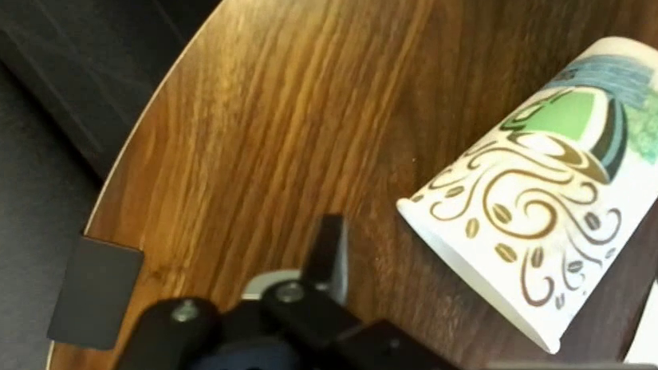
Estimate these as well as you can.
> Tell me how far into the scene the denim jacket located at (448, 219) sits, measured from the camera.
The camera can't see the denim jacket from here.
> Estimate the true distance between the round dark brown wooden table located at (259, 123) and the surface at (632, 310).
About 8.9 in.
